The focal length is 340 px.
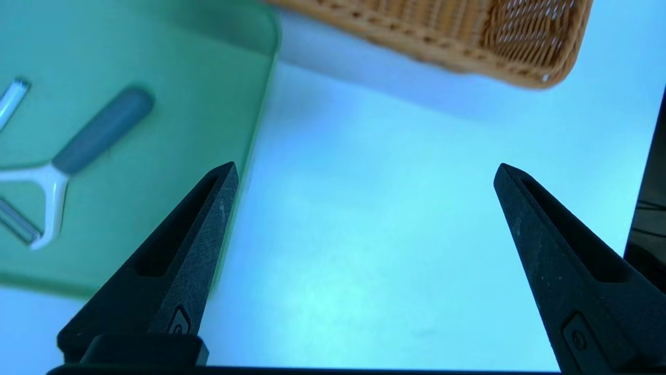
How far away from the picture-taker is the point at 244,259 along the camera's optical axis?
0.288 m

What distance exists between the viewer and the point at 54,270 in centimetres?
26.0

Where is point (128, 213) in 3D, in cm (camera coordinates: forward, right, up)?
(26.9, -16.6, -1.9)

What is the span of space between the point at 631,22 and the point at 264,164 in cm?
41.1

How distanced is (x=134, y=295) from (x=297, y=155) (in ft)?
0.765

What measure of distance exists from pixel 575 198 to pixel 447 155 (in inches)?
5.92

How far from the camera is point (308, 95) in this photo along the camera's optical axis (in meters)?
0.296

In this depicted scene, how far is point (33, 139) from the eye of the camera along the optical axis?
0.838 feet

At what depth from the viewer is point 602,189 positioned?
35.2 cm

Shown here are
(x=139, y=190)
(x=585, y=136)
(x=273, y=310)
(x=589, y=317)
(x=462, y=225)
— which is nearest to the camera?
(x=589, y=317)

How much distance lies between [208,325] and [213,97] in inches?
7.54

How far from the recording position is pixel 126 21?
26.6 cm

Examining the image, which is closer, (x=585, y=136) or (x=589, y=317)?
(x=589, y=317)

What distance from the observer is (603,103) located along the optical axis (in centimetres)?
35.0

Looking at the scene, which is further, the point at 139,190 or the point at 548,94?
the point at 548,94

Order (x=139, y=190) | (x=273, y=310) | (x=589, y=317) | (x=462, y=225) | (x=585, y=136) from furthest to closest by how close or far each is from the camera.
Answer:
(x=585, y=136) → (x=462, y=225) → (x=273, y=310) → (x=139, y=190) → (x=589, y=317)

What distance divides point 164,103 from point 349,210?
0.178 metres

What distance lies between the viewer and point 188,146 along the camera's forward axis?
276 millimetres

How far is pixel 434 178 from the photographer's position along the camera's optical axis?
31.8 cm

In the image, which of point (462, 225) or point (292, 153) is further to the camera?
point (462, 225)

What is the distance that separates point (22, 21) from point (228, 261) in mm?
239

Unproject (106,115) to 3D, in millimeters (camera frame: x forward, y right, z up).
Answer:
(248, -169, 55)

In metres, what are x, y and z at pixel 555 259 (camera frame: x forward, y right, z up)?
(0.083, 0.054, -0.017)
